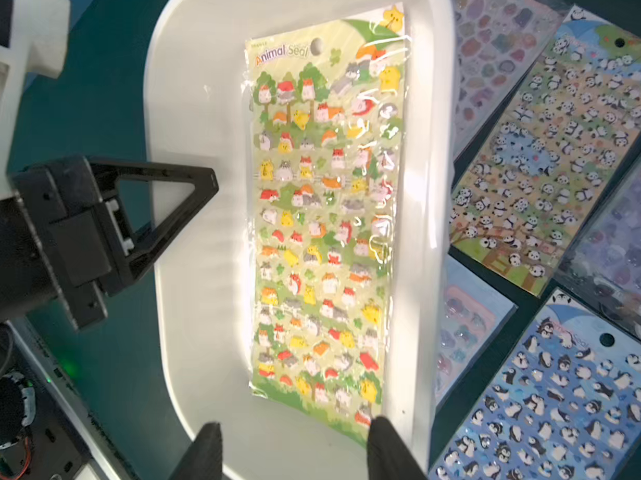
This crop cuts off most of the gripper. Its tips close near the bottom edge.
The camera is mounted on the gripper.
Question: Right or left: which way to slide the gripper toward the panda sheet at (551, 140)?
Answer: Right

Question: In gripper-forward terms, how far away is the panda sheet at (551, 140) from the tips? (in m) Roughly is fine.
Answer: 0.25 metres

Question: Where does the penguin sheet at (540, 437) sit laterally compared with the fingertips? (in m) Roughly is fine.
Answer: 0.20 metres right

Question: How far is it, along the gripper's heading, from the fingertips to the penguin sheet at (540, 437)? (in m) Roughly is fine.
Answer: 0.12 metres

